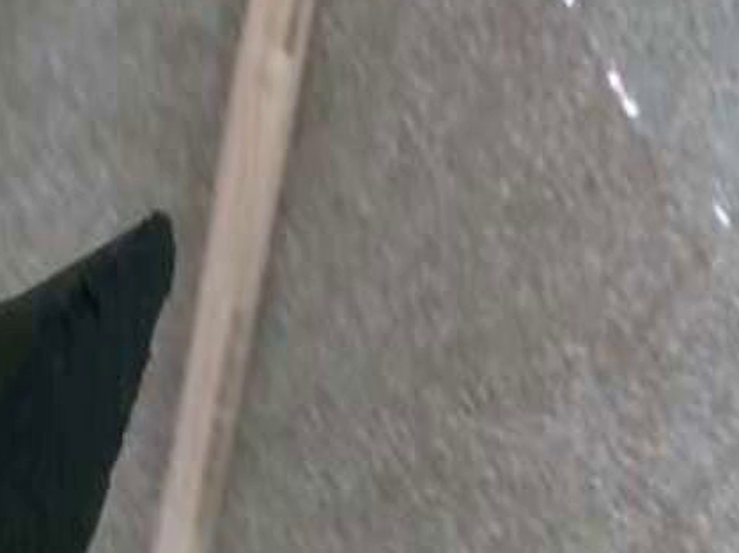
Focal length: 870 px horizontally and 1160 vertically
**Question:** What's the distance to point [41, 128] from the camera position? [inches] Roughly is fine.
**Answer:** 9 in

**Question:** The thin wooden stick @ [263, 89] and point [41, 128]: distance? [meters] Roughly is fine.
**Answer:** 0.06 m

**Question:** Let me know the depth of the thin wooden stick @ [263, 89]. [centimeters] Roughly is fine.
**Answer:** 21 cm

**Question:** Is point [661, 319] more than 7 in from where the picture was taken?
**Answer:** Yes

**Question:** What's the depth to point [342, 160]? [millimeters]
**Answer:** 224 mm

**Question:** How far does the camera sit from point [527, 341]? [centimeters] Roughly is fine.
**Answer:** 23 cm

